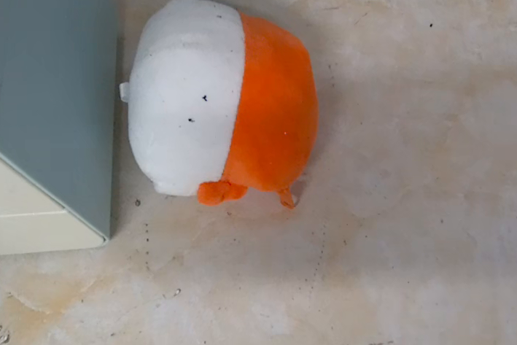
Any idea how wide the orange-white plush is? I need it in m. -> 0.090
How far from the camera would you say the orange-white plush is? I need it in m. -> 0.212
